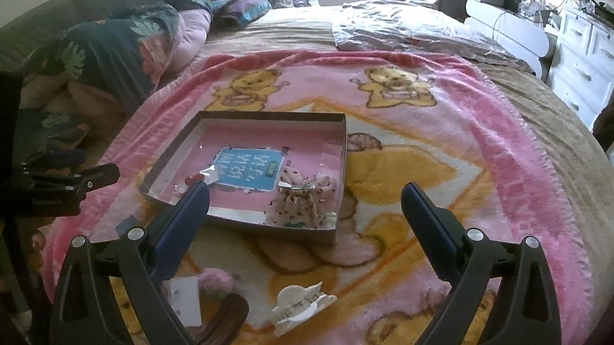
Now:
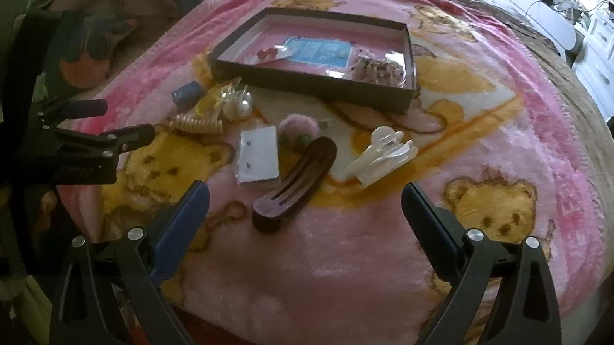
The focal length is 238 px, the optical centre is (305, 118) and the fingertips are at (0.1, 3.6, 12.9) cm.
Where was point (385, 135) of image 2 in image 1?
[293, 296]
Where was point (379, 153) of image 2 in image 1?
[287, 312]
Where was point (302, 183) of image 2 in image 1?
[220, 334]
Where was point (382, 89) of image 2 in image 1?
[300, 231]
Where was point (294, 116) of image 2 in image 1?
[211, 271]
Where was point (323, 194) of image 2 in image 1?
[241, 340]
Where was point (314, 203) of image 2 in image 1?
out of view
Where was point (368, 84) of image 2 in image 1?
[284, 227]
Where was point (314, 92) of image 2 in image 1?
[237, 230]
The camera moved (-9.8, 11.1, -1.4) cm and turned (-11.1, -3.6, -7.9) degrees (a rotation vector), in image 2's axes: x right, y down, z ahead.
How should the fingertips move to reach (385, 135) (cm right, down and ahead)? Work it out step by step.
Same point in image 1: (293, 296)
Lens distortion: too large to triangulate
Depth by eye ≈ 22.1 cm
Right of the camera ≈ 7.8 cm
Down from the camera ≈ 1.7 cm
From the fingertips = (right, down, depth) - fingertips = (7.8, 1.7, 22.1) - (0.1, 3.6, 12.9) = (7.7, -1.9, 9.2) cm
Is that point where the fingertips would close? no
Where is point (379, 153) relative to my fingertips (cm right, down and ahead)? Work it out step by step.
Same point in image 1: (287, 312)
Lens distortion: too large to triangulate
Depth by eye ≈ 21.0 cm
Right of the camera ≈ 6.9 cm
Down from the camera ≈ 3.3 cm
From the fingertips = (right, down, depth) - fingertips = (6.9, 3.3, 21.0) - (0.1, 3.6, 12.9) = (6.8, -0.3, 8.1) cm
Is that point where the fingertips would close? no
